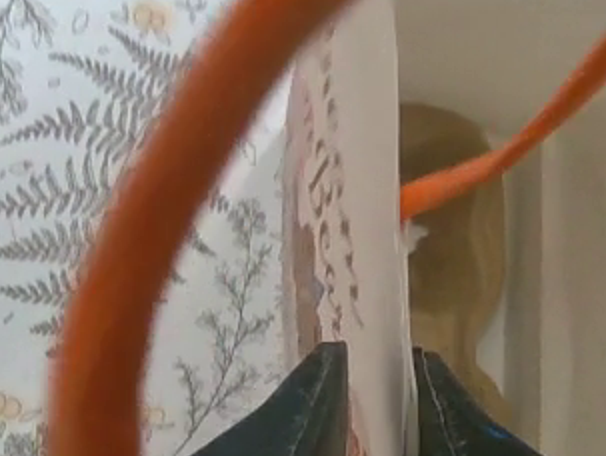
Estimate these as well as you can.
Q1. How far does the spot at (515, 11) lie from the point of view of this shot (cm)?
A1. ~26.5 centimeters

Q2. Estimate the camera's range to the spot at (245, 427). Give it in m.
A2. ~0.101 meters

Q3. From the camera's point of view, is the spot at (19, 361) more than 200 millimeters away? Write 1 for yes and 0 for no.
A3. 1

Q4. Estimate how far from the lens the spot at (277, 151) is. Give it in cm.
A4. ~37.5 centimeters

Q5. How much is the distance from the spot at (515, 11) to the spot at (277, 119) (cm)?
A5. ~14.2 centimeters

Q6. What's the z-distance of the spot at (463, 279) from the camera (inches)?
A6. ~14.3 inches

